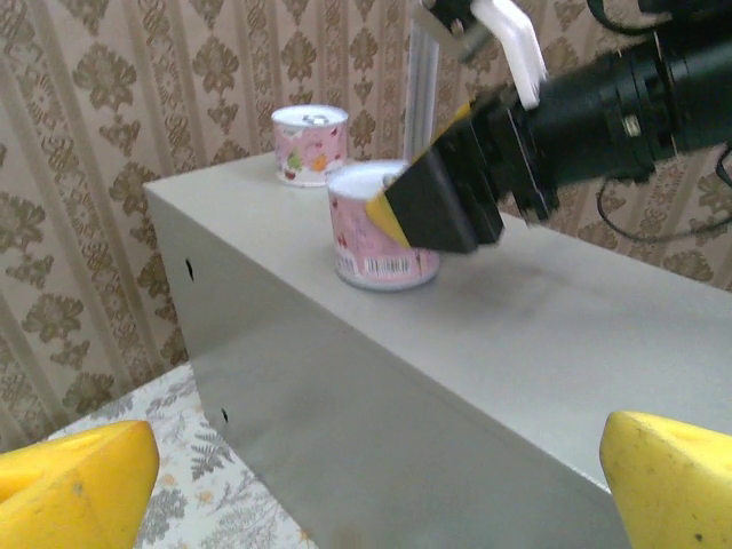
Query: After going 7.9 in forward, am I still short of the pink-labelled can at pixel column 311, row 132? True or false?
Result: True.
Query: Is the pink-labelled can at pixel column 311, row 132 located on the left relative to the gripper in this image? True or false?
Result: True.
